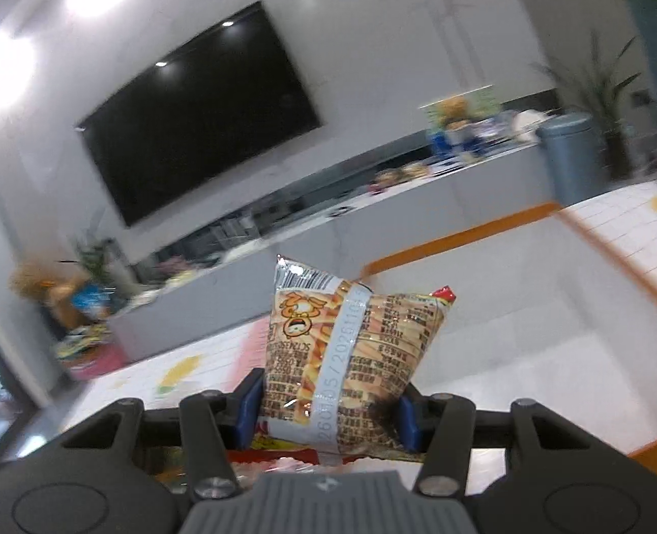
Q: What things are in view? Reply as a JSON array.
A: ["snack bag", "gripper", "television", "potted plants", "blue-grey bin", "long counter", "wall"]
Q: Judging by depth only, is the spot at (70, 380) nearer to the viewer than the spot at (294, 297)?
A: no
Q: Say whether the spot at (228, 57) is located less than 0.8 m from the camera that shot this.
A: no
Q: Which is the closer of the two, the small orange-striped snack bag at (350, 352) or the spot at (71, 87)? Tell me briefly.
A: The small orange-striped snack bag at (350, 352), I think.
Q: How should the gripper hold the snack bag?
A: Squeeze it gently so the bag doesn't burst and its contents aren't crushed.
Q: I'd like to know the distance between the small orange-striped snack bag at (350, 352) and the spot at (228, 57). [metres] Round it. Tell me briefly.
A: Approximately 1.7 m.
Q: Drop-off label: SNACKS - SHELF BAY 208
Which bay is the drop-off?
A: The drop-off is shelf bay 208.
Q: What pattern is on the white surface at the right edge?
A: A grid of squares
